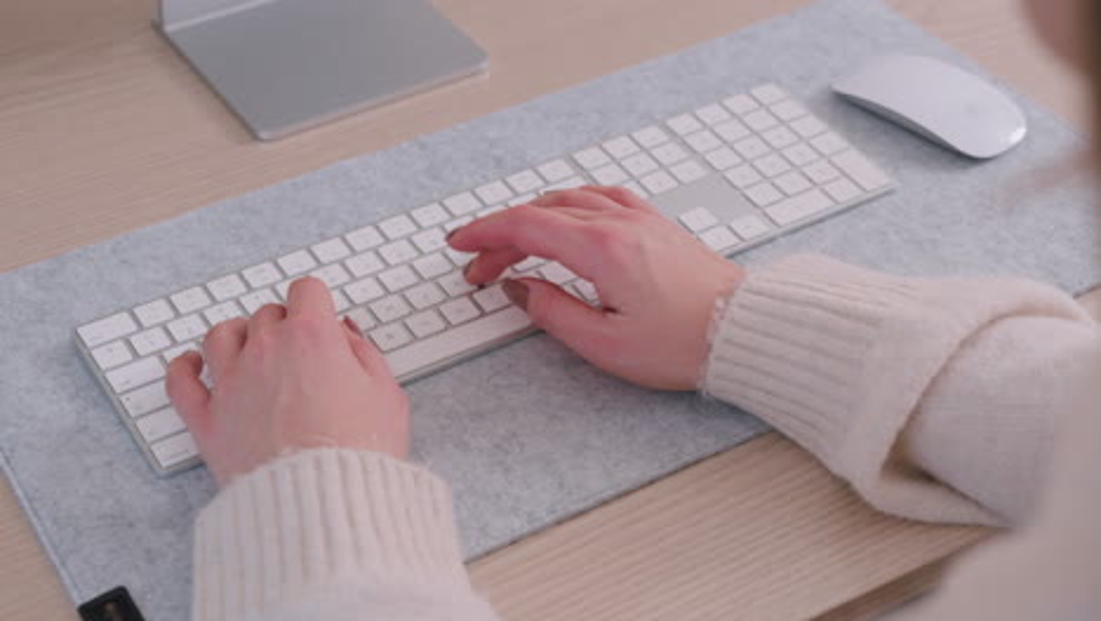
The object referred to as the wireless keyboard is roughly 15.1 inches long.
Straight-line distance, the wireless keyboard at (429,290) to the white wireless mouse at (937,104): 11.7 inches.
